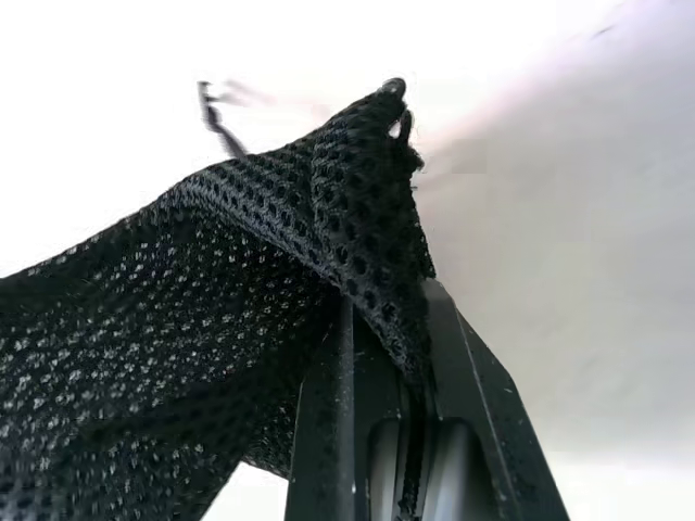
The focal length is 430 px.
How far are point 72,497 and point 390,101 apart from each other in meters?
0.10

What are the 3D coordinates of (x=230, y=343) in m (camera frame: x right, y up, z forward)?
(-0.024, -0.017, 0.086)

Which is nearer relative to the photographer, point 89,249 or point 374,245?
point 374,245

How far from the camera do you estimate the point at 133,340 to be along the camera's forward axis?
8.6cm

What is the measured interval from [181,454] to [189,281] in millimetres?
34

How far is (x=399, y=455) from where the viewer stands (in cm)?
6.1

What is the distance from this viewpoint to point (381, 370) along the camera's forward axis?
61 mm

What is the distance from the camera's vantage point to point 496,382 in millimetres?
62

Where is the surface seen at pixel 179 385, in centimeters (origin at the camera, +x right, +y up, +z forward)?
(-3.2, -2.4, 8.1)

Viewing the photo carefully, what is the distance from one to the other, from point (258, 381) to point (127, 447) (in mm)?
26

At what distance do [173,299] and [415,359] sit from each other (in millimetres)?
55

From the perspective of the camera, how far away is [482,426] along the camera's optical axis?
0.06m

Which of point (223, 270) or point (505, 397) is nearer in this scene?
point (505, 397)

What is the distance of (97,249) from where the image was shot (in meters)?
0.10

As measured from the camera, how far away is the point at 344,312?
72mm

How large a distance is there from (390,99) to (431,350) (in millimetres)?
51

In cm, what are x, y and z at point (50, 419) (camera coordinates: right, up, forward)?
(-5.6, -3.0, 8.0)

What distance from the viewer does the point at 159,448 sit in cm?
7.8

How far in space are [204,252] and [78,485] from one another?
49mm

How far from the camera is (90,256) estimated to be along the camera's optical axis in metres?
0.10
